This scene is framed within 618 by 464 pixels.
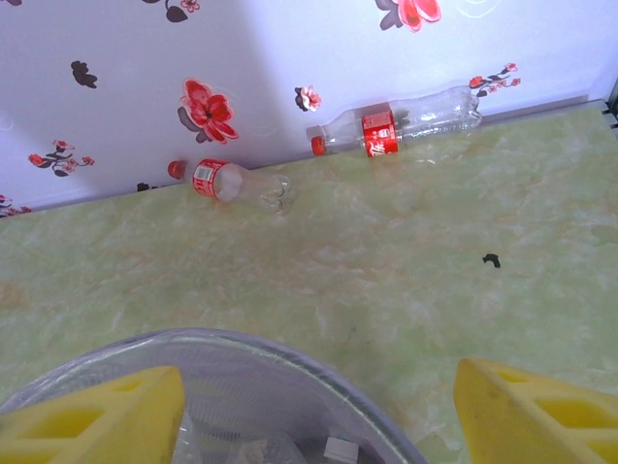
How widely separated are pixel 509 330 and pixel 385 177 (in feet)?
0.87

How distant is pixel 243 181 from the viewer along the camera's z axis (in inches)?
22.53

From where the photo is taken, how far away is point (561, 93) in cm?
54.0

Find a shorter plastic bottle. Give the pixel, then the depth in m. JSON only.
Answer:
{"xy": [230, 180], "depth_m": 0.578}

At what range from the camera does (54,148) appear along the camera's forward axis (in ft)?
2.12

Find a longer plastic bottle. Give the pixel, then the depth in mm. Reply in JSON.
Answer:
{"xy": [395, 123], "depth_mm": 561}

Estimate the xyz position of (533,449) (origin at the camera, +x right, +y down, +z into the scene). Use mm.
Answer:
(37, 36, 62)

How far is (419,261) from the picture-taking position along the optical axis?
47.0cm

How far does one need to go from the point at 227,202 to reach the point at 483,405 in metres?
0.58

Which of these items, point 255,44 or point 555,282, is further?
point 255,44

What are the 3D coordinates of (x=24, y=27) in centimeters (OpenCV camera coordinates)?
(-36.4, -26.1, 48.2)

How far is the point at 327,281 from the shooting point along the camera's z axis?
491 millimetres

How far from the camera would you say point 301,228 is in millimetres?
550

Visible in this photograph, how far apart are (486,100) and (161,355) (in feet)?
1.83

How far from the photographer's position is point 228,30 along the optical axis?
478mm

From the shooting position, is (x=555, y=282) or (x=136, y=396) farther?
(x=555, y=282)

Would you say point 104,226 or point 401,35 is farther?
point 104,226

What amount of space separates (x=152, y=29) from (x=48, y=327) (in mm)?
469

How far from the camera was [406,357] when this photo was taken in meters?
0.41
